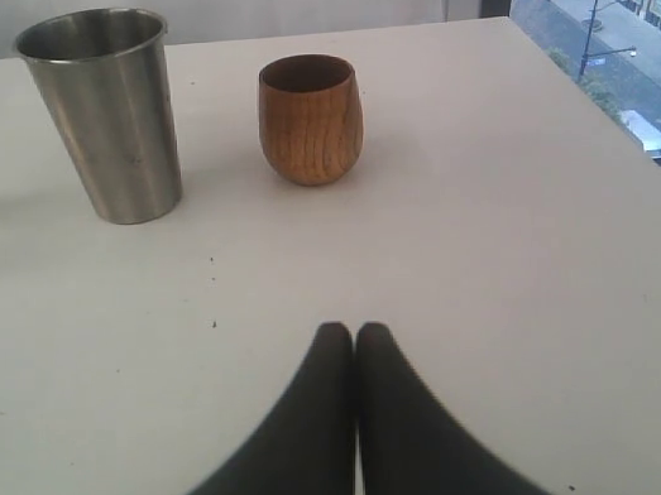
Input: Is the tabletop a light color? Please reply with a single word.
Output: Yes
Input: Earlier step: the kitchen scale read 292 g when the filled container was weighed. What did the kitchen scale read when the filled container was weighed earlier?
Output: The kitchen scale read 292 g.
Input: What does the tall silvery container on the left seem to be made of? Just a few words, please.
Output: Metal, likely stainless steel
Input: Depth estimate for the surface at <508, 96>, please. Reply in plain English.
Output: Relative to the camera, the surface at <508, 96> sits at a depth of 59.2 cm.
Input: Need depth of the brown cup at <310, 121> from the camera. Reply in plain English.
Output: In this image, the depth of the brown cup at <310, 121> is roughly 43.1 cm.
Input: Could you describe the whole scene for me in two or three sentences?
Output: A shiny steel tumbler and a rounded brown wooden cup stand toward the back of a pale tabletop. The dark tips of a gripper reach in from the bottom of the view, and the table between them and the cups is mostly clear apart from a few small dark specks.
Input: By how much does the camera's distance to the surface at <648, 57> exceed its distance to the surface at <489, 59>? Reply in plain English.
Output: The offset in depth of the surface at <648, 57> relative to the surface at <489, 59> is 138.7 cm.
